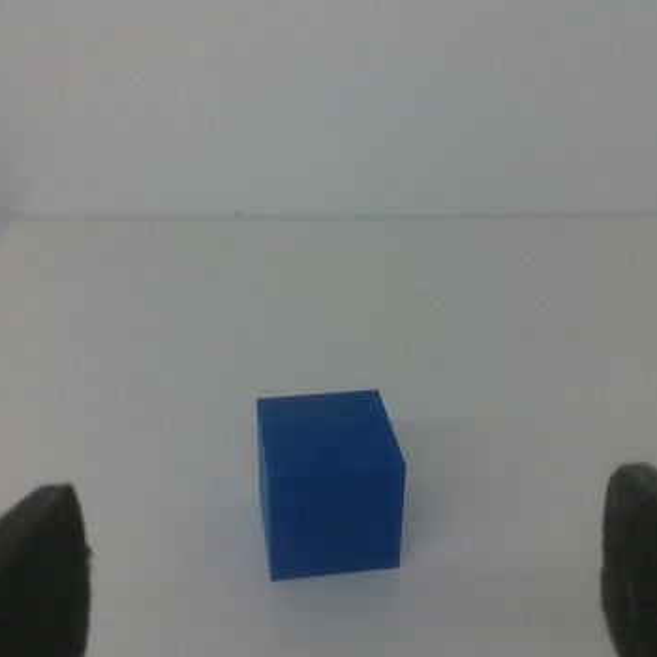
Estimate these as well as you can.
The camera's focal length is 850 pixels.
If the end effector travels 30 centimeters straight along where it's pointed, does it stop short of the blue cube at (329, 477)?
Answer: Nope
